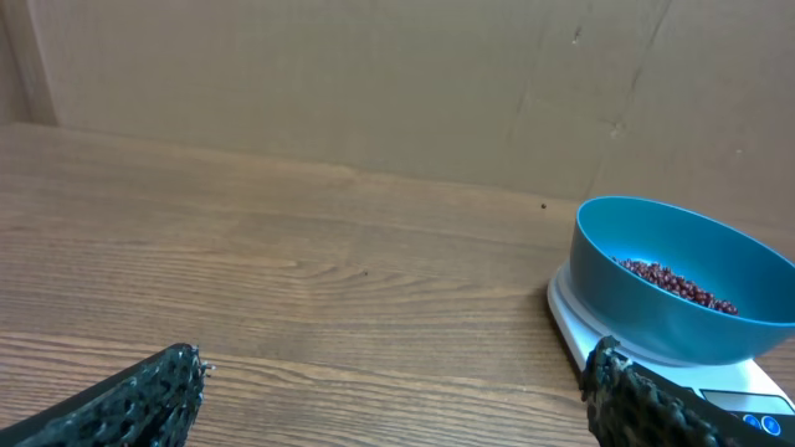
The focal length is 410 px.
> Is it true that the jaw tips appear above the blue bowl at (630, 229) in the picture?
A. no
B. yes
A
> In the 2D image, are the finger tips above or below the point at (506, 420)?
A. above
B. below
A
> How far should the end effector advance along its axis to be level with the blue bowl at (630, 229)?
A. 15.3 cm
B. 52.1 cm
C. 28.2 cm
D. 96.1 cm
C
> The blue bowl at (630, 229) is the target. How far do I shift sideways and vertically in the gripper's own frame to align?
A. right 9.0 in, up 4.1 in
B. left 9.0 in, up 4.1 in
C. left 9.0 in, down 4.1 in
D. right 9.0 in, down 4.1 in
D
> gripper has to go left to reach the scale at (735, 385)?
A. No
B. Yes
A
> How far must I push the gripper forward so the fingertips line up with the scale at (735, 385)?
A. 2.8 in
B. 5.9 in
B
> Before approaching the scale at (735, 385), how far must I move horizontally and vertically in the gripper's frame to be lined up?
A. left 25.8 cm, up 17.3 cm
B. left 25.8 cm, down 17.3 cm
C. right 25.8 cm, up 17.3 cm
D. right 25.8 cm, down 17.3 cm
D
